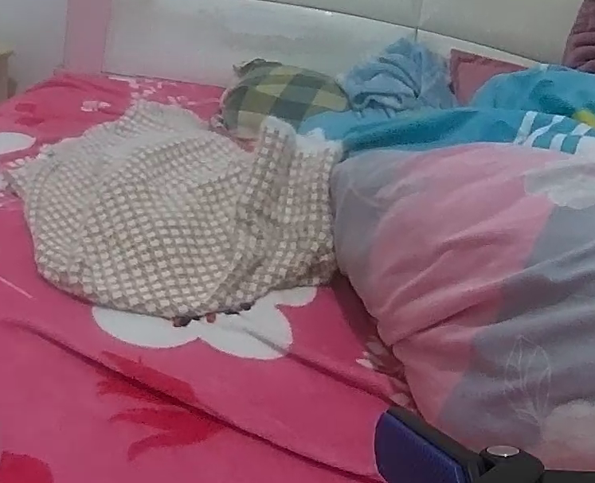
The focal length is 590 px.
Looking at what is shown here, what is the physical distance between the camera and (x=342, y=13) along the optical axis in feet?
3.681

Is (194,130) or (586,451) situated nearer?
(586,451)

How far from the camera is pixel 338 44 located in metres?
1.140

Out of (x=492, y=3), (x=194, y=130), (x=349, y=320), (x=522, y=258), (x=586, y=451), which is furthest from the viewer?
(x=492, y=3)

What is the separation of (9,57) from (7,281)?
1.014m

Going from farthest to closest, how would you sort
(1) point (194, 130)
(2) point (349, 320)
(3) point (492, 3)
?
(3) point (492, 3), (1) point (194, 130), (2) point (349, 320)

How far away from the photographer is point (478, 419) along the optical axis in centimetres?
34.8

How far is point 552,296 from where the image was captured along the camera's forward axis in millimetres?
320

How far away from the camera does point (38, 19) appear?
1262 mm

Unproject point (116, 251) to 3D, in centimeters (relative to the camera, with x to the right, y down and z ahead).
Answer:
(-17.5, 0.9, 56.3)

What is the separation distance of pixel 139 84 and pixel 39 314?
0.757m

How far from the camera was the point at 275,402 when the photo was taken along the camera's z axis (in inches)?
17.68

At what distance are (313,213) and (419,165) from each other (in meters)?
0.160

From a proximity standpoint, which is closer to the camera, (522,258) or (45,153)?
(522,258)

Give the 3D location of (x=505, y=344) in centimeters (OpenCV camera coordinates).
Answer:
(12.6, 5.9, 33.8)

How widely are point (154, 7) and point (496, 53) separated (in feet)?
2.297

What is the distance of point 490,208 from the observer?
38.5 cm

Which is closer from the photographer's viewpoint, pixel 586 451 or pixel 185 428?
pixel 586 451

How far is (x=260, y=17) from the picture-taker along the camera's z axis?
1.137 metres

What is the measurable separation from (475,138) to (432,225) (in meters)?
0.123

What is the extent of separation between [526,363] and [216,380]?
0.244m

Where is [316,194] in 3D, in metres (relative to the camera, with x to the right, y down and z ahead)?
(0.020, -0.047, 0.607)

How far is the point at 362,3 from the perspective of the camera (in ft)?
3.650
